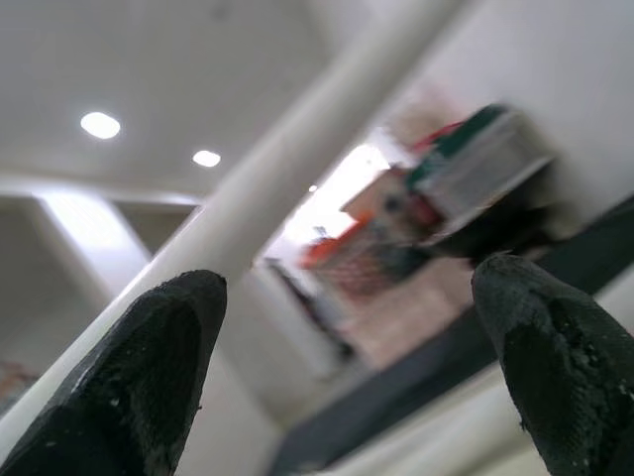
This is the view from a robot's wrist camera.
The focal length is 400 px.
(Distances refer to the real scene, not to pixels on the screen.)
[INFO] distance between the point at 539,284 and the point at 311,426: 58.5 centimetres
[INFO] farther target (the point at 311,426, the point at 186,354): the point at 311,426
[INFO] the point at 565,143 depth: 77.6 centimetres
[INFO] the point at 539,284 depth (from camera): 7.8 centimetres
